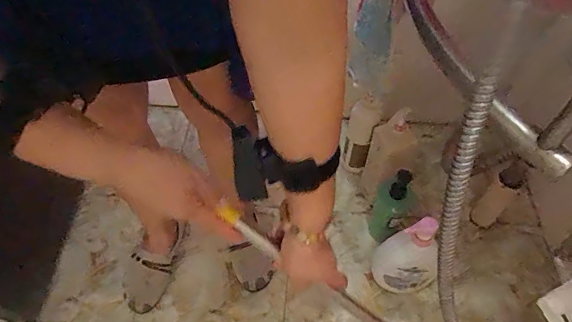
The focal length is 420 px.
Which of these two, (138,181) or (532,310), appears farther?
(532,310)

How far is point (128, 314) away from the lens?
2.731ft

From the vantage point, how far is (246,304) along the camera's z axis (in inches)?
33.03

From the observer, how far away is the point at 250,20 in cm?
29.6

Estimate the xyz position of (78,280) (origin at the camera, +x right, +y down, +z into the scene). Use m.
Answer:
(-0.436, 0.250, 0.874)

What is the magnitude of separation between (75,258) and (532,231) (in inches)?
40.15

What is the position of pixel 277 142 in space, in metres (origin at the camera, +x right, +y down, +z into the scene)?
(-0.008, -0.017, 0.380)

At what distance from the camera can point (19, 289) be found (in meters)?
0.775

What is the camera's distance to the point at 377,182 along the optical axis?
0.929 m

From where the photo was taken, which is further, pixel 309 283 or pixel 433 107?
pixel 433 107

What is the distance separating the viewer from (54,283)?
2.863ft

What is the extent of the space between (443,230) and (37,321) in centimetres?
82.8

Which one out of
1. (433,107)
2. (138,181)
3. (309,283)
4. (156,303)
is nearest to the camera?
(138,181)

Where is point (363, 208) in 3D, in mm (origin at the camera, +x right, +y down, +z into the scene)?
(177, 108, 947)

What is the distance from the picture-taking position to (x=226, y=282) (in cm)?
85.9

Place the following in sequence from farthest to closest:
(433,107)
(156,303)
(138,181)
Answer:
1. (433,107)
2. (156,303)
3. (138,181)

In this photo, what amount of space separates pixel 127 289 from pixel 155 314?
0.271 feet

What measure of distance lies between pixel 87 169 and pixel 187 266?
0.559 metres

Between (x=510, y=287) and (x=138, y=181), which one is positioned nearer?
(x=138, y=181)

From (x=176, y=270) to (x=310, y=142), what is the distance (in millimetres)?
621

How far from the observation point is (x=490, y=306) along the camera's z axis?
2.841 feet

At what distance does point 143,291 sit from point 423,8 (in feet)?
2.430

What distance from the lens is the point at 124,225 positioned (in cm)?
92.3
